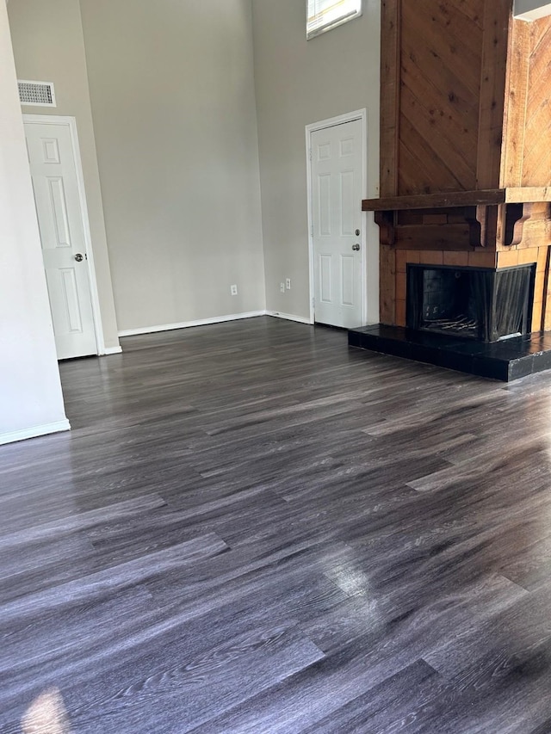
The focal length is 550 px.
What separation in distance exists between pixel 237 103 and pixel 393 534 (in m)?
5.92

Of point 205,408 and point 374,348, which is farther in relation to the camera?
point 374,348

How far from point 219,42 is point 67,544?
6.06m

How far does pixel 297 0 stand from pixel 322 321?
3.35 meters

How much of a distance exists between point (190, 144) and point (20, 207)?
367 centimetres

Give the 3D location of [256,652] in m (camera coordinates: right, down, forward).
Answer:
(-0.05, 0.84, 1.62)

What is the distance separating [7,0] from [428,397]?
184 inches

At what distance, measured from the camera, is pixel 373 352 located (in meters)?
4.95

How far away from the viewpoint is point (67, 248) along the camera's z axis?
17.3ft

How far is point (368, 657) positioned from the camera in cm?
158

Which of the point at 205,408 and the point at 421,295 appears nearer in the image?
the point at 205,408

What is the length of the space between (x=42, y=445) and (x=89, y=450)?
0.34 m

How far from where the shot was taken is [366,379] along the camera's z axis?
13.6 ft

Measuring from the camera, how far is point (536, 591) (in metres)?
1.81

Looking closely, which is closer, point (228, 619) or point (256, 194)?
point (228, 619)

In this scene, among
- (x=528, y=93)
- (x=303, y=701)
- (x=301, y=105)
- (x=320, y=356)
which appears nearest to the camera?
(x=303, y=701)

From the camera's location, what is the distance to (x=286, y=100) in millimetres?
6156

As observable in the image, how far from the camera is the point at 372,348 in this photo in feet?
16.3

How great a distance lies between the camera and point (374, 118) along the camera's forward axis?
16.5 ft

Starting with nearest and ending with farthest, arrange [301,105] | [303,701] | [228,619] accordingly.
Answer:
[303,701]
[228,619]
[301,105]

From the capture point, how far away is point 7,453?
10.4 ft

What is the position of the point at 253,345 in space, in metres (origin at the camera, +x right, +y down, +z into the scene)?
(-0.22, -0.22, 5.55)

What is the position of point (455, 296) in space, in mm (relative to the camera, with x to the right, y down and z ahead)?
(1682, -658, 5133)
